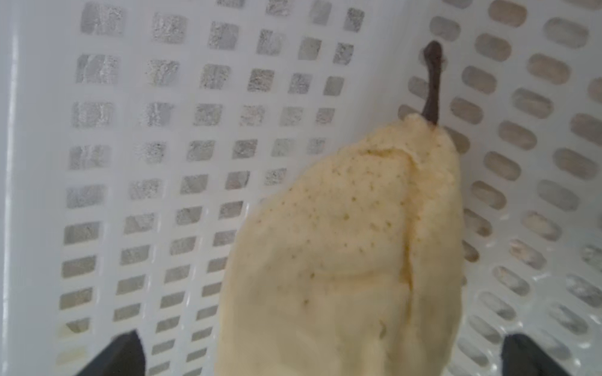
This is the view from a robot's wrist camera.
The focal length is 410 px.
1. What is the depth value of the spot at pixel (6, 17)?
79 mm
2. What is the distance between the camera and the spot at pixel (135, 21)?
89 mm
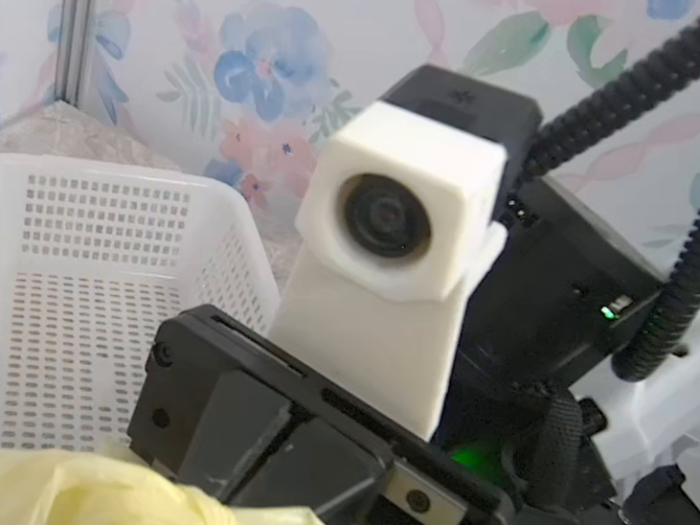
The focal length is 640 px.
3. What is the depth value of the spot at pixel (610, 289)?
240 mm
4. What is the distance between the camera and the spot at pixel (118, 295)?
604 mm
